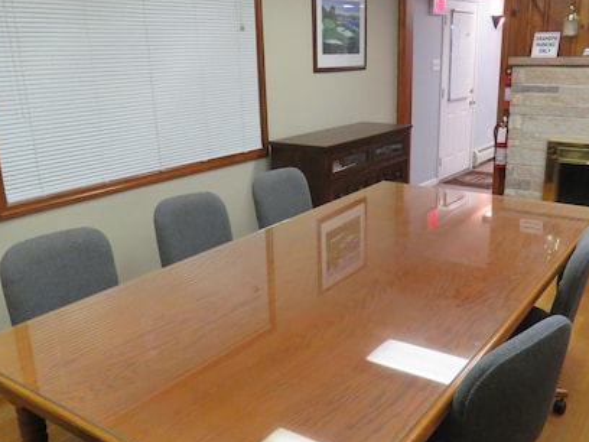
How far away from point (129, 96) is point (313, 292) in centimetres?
192

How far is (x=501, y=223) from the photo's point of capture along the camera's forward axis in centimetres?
235

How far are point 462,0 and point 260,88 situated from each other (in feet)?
11.2

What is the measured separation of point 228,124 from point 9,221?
1.49 m

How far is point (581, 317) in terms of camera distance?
122 inches

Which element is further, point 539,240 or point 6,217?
point 6,217

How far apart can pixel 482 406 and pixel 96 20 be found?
2.65 meters

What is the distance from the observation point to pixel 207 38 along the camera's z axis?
137 inches

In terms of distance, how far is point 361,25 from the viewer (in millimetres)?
4757

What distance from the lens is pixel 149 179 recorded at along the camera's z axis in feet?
10.7

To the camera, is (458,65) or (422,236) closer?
(422,236)

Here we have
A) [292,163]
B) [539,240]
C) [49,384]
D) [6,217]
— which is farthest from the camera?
[292,163]

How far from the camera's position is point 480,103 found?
22.7 ft

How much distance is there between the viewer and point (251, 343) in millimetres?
1445

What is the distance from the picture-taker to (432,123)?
5870 millimetres

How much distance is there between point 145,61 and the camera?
10.4 feet

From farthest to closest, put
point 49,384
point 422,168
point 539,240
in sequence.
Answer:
1. point 422,168
2. point 539,240
3. point 49,384

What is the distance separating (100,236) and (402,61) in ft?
13.1

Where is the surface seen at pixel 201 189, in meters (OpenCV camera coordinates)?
(-0.59, -0.20, 3.59)

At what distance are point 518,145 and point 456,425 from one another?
3799 mm

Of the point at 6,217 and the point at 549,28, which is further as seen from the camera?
the point at 549,28

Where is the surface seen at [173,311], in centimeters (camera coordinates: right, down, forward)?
(-35, 26, 165)

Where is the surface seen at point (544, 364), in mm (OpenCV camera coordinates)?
(580, 332, 1240)
